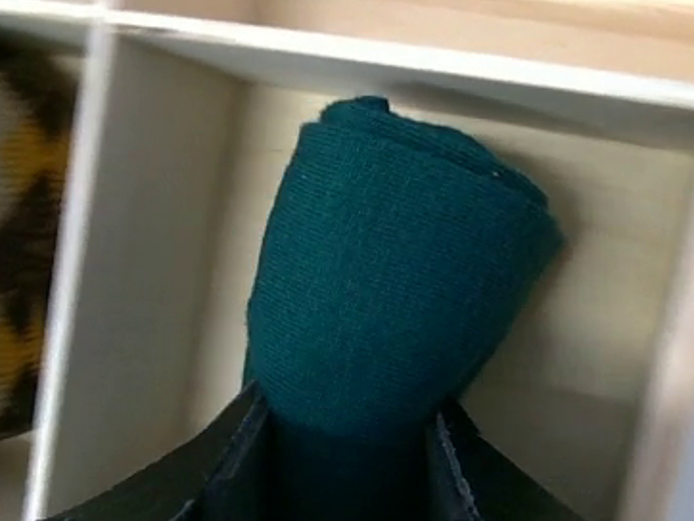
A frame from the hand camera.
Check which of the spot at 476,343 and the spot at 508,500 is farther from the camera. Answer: the spot at 476,343
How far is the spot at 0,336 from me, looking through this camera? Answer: 16.1 cm
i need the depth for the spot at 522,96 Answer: 12.1 cm
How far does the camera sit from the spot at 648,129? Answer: 12.3 cm
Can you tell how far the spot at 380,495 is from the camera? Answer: 11.9 cm
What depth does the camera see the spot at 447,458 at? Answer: 10.2 cm
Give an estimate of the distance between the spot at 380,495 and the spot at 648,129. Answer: 7.5 cm
